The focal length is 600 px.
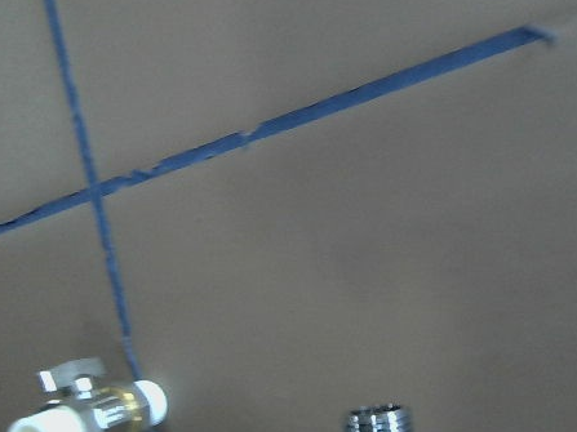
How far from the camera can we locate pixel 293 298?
0.368 metres

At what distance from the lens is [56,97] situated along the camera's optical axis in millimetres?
456

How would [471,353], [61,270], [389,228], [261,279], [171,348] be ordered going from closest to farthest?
[471,353], [389,228], [261,279], [171,348], [61,270]

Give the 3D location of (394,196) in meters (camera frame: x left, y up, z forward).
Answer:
(-0.061, 0.011, 0.342)

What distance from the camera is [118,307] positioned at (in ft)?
1.398

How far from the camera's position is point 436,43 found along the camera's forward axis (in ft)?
1.096

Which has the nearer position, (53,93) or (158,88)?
(158,88)

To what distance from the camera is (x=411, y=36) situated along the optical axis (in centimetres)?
34.1

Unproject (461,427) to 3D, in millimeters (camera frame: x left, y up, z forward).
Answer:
(-96, -118, 320)

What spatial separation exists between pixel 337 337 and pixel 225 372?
0.083 metres

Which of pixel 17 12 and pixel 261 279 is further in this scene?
pixel 17 12

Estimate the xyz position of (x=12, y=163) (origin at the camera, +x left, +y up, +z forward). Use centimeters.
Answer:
(20.8, 3.9, 47.3)

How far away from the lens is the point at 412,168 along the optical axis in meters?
0.338

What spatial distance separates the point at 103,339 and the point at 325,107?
0.744ft

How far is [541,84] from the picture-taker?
309 mm

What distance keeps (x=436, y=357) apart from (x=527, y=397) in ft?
0.171

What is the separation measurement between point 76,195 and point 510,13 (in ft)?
1.029

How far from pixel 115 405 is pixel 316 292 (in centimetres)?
14.1

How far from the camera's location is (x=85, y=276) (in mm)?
440

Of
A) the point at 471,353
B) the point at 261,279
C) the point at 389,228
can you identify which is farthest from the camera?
the point at 261,279

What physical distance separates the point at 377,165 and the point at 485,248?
0.257 feet

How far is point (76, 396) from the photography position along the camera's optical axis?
1.190ft

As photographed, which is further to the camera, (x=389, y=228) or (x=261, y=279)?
(x=261, y=279)
